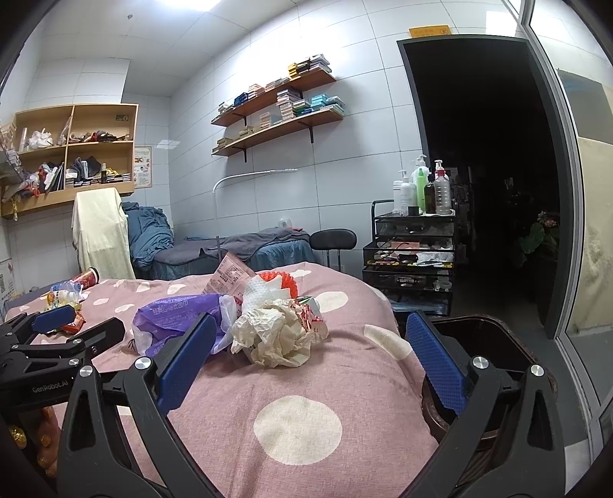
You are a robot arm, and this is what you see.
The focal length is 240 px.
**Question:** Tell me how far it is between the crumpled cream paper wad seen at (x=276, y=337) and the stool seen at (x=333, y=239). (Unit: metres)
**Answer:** 1.27

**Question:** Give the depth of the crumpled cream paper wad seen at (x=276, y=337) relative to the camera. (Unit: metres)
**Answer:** 0.23

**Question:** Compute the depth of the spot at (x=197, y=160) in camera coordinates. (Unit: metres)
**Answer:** 2.35

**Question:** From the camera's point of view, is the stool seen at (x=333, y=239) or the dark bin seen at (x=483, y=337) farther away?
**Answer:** stool

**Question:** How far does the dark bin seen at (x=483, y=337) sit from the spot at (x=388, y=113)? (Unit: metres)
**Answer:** 1.34

